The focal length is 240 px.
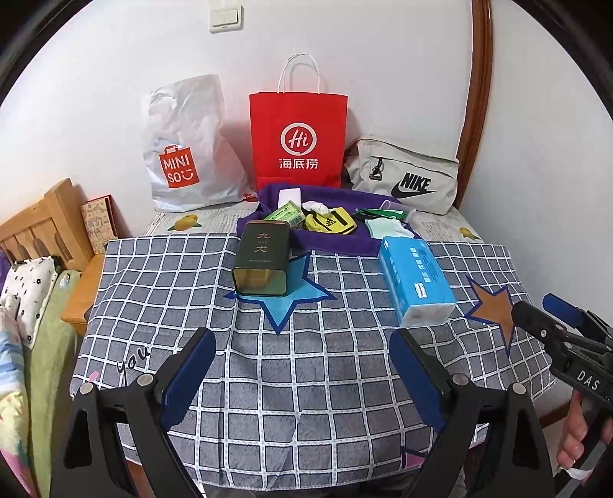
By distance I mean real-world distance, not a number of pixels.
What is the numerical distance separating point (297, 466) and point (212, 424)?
11.0 centimetres

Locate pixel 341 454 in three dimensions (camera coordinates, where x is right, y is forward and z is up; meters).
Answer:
(0.043, 0.197, -0.208)

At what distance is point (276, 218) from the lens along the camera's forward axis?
451 mm

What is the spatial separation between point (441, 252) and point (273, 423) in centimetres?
45.7

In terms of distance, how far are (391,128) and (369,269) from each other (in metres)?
0.50

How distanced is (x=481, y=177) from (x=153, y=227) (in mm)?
1024

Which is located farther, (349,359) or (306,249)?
(306,249)

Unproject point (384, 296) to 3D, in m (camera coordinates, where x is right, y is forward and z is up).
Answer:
(0.135, 0.373, -0.050)

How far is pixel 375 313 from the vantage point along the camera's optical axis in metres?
0.35

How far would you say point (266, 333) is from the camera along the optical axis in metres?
0.31

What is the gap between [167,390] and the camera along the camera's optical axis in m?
0.06

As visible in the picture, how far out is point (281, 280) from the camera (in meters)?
0.34

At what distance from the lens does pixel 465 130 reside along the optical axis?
22.87 inches

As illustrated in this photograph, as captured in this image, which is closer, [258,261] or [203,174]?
[258,261]

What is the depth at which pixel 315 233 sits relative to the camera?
1.400ft

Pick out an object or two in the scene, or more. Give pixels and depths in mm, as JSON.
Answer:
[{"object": "white plastic shopping bag", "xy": [184, 153], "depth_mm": 413}, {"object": "dark green rectangular tin", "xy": [262, 264], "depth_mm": 328}, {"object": "pale green cloth", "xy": [385, 226], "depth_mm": 429}, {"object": "grey fabric pouch", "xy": [405, 180], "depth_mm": 546}, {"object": "purple towel", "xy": [337, 244], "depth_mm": 432}, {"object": "red paper bag", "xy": [299, 141], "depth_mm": 507}]

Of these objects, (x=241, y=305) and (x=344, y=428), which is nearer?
(x=344, y=428)

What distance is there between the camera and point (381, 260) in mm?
411
